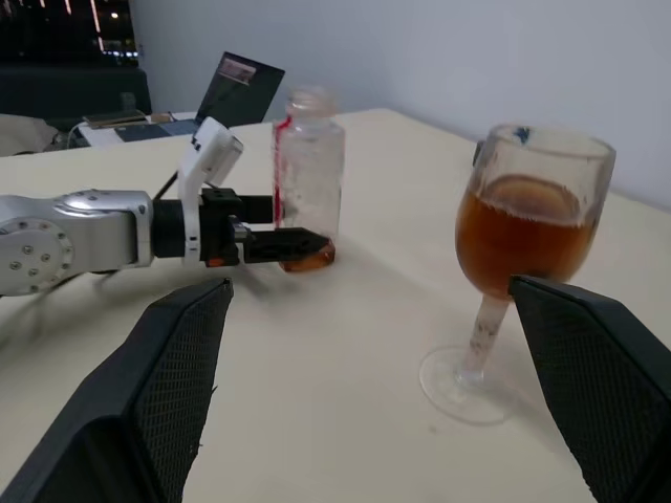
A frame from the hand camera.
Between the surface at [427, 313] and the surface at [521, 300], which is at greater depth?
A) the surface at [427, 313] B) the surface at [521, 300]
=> A)
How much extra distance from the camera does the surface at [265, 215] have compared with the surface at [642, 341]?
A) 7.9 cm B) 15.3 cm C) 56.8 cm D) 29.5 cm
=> D)
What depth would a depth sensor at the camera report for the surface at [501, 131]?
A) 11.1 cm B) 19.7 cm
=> B)
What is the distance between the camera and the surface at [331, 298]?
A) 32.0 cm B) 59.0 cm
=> A)
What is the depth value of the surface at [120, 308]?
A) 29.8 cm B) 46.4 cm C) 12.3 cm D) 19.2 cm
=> A)
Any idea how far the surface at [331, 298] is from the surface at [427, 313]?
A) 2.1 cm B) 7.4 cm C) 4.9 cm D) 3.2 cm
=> B)
